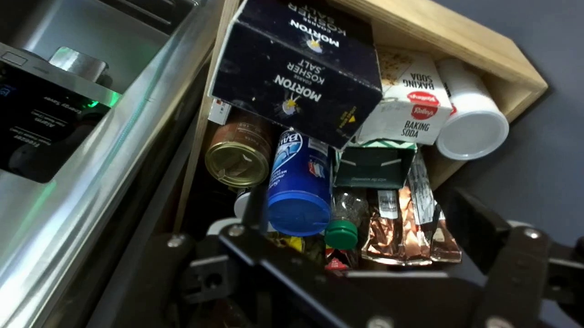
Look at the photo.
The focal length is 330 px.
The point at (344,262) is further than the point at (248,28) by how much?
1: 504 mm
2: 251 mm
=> 2: 251 mm
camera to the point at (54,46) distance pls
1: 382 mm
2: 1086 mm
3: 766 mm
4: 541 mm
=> 4: 541 mm
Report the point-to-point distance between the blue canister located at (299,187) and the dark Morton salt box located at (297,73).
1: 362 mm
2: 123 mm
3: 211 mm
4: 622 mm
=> 2: 123 mm
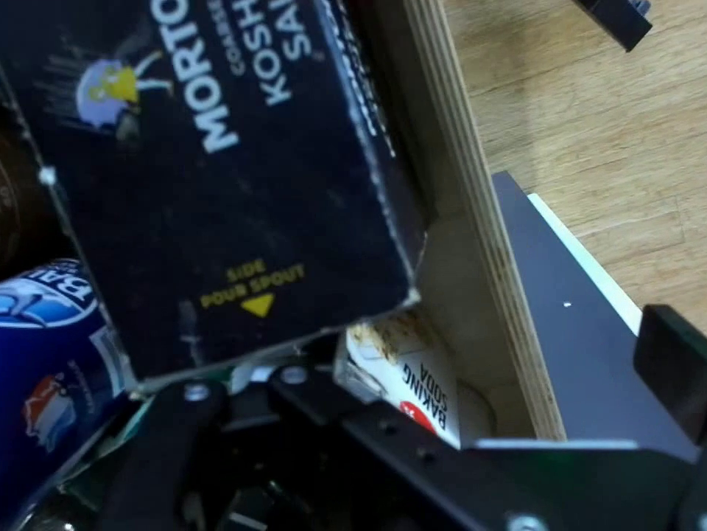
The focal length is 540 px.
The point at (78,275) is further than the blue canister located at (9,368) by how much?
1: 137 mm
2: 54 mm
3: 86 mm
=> 2: 54 mm
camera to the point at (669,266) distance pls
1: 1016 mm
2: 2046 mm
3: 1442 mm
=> 3: 1442 mm
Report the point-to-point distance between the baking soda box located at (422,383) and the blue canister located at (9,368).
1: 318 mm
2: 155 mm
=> 2: 155 mm
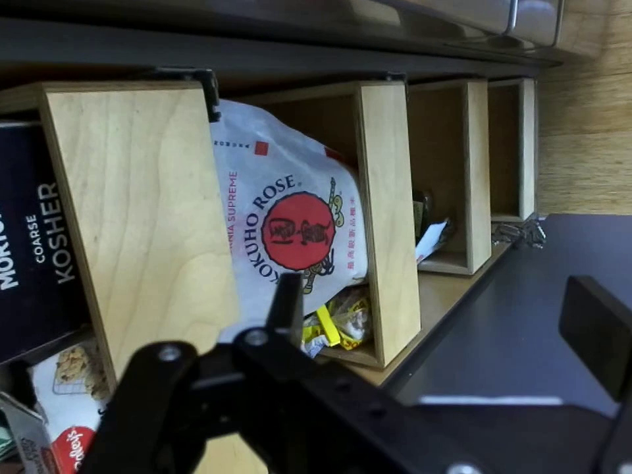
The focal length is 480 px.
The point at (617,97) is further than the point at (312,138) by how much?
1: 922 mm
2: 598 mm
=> 2: 598 mm
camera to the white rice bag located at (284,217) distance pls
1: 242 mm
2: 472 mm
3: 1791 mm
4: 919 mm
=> 2: 472 mm
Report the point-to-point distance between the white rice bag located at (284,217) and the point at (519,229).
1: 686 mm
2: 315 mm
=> 1: 686 mm
